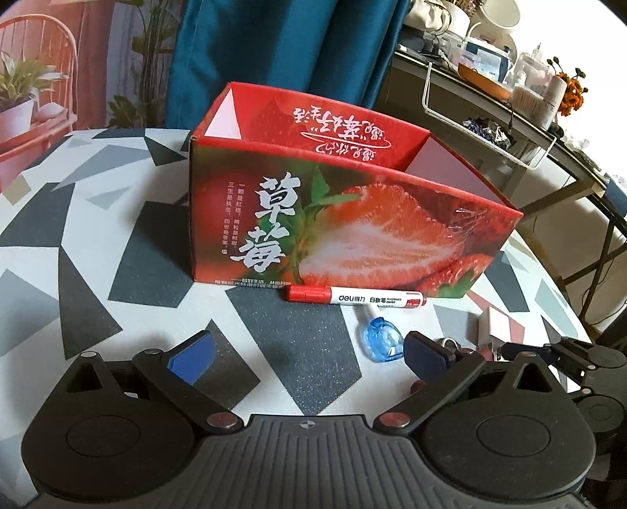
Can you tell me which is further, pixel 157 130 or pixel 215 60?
pixel 157 130

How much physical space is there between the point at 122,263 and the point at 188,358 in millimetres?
182

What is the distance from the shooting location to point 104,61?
1.775 ft

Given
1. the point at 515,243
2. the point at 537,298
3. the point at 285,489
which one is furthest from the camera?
the point at 515,243

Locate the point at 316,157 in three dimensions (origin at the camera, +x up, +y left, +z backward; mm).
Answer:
(68, -5, -177)

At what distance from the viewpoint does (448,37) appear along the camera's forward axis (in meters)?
0.640

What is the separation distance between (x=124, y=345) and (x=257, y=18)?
47.8 cm

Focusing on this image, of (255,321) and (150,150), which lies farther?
(150,150)

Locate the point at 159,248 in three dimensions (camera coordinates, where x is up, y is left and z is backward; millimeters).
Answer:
(15, 143, -257)

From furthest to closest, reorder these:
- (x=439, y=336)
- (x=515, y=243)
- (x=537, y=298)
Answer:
(x=515, y=243) > (x=537, y=298) > (x=439, y=336)

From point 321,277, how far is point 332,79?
0.415 m

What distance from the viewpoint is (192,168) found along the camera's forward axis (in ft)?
0.559

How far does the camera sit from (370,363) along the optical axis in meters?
0.228

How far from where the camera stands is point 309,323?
243 mm

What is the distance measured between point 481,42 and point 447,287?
0.825 m

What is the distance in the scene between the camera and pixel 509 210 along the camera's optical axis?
0.227 metres

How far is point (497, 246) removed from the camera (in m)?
0.261

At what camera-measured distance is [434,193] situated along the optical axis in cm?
20.6

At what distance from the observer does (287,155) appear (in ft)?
0.570

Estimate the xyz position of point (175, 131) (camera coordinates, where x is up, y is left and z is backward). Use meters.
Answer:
(0.248, 0.247, -0.467)

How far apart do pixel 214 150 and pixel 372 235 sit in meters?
0.134

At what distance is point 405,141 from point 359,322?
0.963 feet
